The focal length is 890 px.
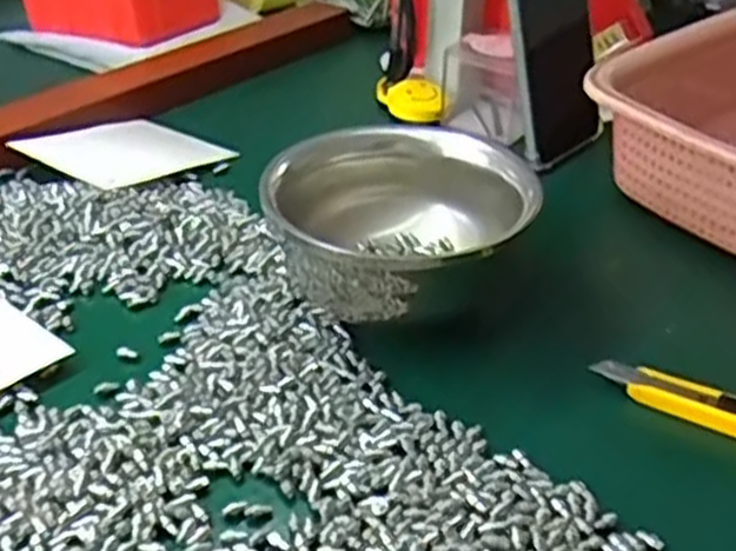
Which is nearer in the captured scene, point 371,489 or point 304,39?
point 371,489

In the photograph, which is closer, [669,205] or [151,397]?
[151,397]

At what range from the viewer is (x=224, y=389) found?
14.95 inches

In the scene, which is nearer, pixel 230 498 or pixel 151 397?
pixel 230 498

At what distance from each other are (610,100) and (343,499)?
0.271 meters

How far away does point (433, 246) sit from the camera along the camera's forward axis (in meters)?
0.457

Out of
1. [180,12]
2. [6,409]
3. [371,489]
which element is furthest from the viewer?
[180,12]

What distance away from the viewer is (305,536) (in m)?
0.317

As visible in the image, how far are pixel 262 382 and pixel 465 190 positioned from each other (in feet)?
0.462

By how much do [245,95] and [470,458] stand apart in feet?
1.730

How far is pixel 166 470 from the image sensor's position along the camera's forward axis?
0.341m

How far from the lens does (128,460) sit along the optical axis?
0.343 metres

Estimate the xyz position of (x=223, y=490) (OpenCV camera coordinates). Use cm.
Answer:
(-5.6, 8.3, 34.0)

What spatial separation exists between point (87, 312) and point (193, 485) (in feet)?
0.445

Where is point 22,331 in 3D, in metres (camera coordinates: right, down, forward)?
(-0.158, 0.026, 0.410)

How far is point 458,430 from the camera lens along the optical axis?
14.30 inches

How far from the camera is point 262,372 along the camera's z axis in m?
0.386

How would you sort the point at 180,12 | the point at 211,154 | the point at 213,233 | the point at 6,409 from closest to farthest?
1. the point at 6,409
2. the point at 213,233
3. the point at 211,154
4. the point at 180,12

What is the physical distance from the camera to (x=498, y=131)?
60.2cm

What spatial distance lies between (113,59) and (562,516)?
19.43 inches

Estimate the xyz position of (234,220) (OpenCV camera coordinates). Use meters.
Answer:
(-0.073, -0.030, 0.493)

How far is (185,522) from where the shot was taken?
0.324 meters

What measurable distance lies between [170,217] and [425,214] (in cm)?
14.3
